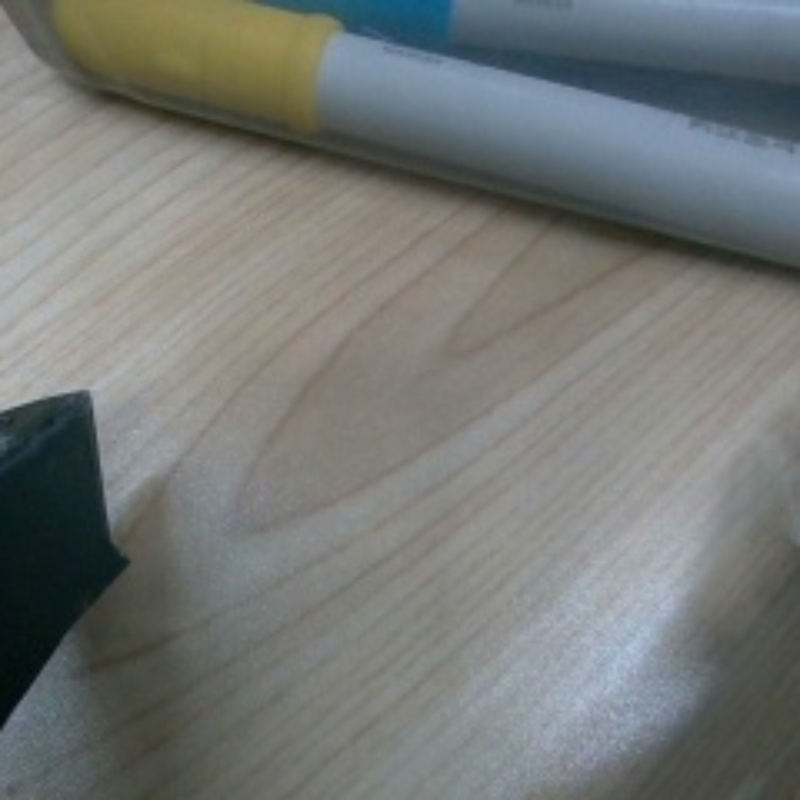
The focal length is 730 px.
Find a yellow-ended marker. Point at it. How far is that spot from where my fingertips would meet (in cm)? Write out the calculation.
Where the fingertips would meet: at (451, 448), depth: about 11.4 cm
Yellow-ended marker: at (688, 175), depth: about 10.6 cm
Ahead = object depth - fingertip depth = 10.6 - 11.4 = -0.8 cm
Right of the fingertips: about 3.4 cm
Down from the fingertips: about -4.1 cm
Straight-line distance = sqrt(ahead^2 + right^2 + down^2) = sqrt((-0.8)^2 + 3.4^2 + (-4.1)^2) = 5.4 cm
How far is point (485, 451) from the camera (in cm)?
10.6
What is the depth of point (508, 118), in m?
0.108
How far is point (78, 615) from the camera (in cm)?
8.1
